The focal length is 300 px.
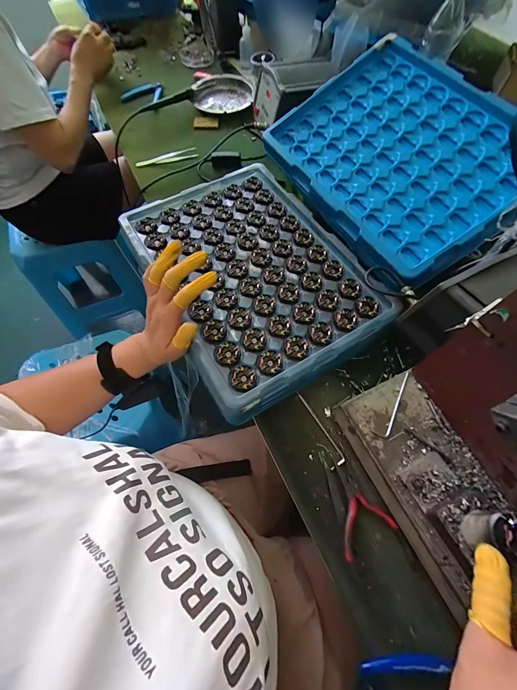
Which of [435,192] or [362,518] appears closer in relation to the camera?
[362,518]

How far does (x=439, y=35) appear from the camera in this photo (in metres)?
0.579

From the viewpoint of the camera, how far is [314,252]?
17.71 inches

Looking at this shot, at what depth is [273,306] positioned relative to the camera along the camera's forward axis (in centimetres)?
40.7

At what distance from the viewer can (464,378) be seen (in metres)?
0.301

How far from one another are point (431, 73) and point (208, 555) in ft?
2.372

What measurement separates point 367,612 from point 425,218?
47.6 centimetres

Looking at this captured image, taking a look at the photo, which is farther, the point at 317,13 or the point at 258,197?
the point at 317,13

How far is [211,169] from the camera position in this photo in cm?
62.1

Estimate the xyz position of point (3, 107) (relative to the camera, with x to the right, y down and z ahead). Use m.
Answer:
(-0.509, -0.474, 0.592)

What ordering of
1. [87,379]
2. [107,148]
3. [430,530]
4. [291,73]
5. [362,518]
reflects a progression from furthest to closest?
[107,148] → [291,73] → [87,379] → [362,518] → [430,530]

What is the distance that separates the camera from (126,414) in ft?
1.959

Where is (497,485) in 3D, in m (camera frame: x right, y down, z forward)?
(0.241, 0.142, 0.299)

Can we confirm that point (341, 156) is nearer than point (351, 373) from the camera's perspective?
No

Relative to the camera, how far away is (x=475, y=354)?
0.930 ft

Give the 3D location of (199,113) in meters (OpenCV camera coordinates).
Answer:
(-0.140, -0.544, 0.699)

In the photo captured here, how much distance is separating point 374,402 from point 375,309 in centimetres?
13.2

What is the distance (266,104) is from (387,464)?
0.733 meters

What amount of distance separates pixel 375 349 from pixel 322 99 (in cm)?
44.0

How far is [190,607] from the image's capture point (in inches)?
8.29

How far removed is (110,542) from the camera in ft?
0.697

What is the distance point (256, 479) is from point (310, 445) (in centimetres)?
19.8

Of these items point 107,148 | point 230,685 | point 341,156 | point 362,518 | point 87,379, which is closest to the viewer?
point 230,685
